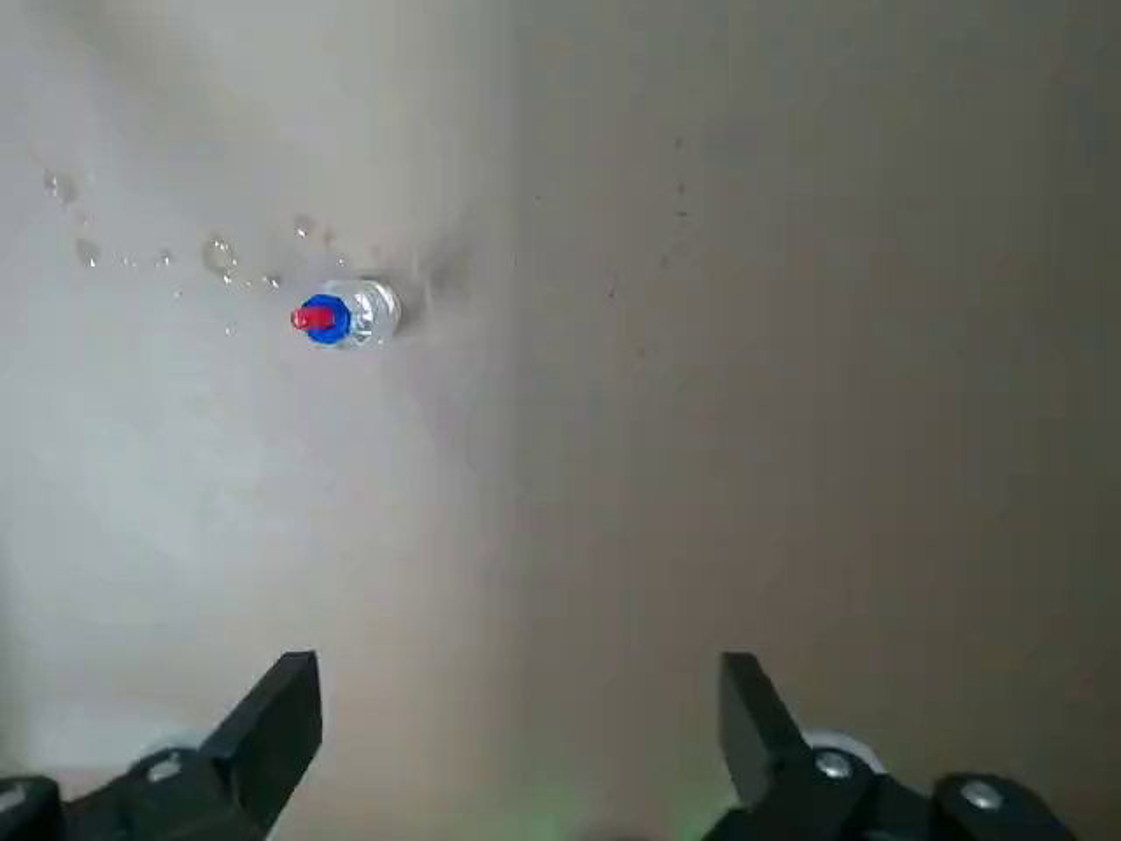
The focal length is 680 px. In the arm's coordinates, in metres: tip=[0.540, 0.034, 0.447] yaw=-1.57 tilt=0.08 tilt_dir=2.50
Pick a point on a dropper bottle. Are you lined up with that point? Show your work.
Dropper bottle: at (345, 318)
Going straight down, the gripper lands at: (578, 396)
Offset right in the picture ≈ -0.163 m
Offset up in the picture ≈ 0.071 m
Picture right, in the arm's axes = (cos(yaw), sin(yaw)) = (cos(-1.57), sin(-1.57)) = (0.001, -1.000)
Picture up, in the arm's axes = (-sin(yaw), cos(yaw)) = (1.000, 0.001)
Move = offset right × picture right + offset up × picture up = -0.163 × (0.001, -1.000) + 0.071 × (1.000, 0.001) = (0.071, 0.163) m
Target = tip + move = (0.540, 0.034) + (0.071, 0.163) = (0.611, 0.197) m
Length of the move = √(0.071² + 0.163²) = 0.178 m
Lined up (within 0.02 m)? 0.178 ≥ 0.02, so no
